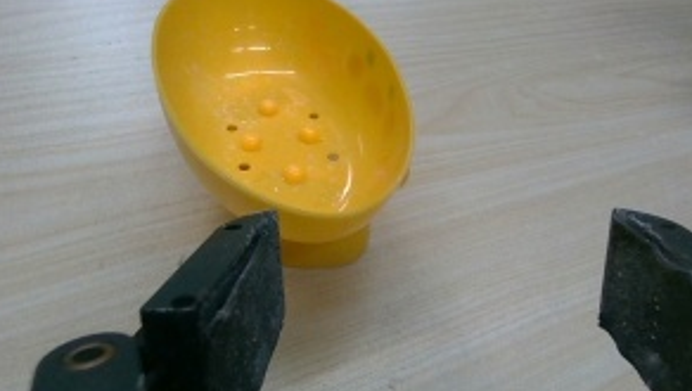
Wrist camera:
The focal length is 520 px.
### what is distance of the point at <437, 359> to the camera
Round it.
around 17 cm

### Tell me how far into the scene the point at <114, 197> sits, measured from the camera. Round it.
around 20 cm

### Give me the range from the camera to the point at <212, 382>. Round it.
around 7 cm

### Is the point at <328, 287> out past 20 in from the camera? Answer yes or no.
no

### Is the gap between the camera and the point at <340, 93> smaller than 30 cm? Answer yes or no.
yes

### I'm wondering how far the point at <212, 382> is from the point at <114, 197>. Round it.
around 14 cm

